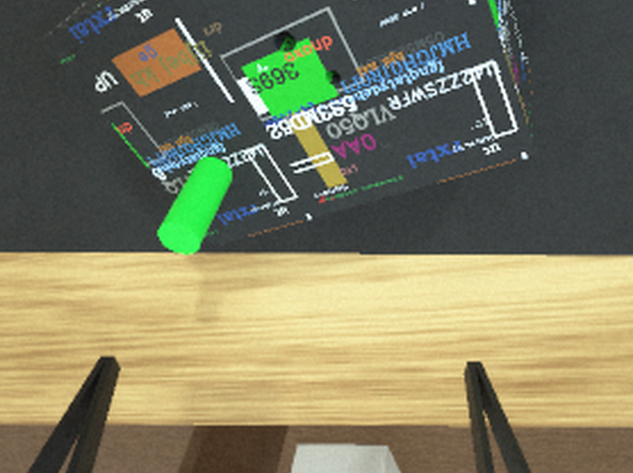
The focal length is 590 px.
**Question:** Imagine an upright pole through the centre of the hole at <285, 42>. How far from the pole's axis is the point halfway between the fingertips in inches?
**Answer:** 1.4

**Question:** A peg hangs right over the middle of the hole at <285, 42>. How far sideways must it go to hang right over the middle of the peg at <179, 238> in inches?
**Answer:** 2.2

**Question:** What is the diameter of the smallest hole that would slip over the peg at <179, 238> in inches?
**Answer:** 0.5

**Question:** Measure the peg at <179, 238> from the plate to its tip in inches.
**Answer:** 1.3

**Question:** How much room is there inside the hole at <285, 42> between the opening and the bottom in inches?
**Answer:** 0.3

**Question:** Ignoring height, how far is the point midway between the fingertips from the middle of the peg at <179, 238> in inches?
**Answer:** 2.1

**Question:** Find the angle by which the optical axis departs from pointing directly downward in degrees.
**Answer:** 45

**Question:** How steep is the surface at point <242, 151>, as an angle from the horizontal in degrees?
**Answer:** 0

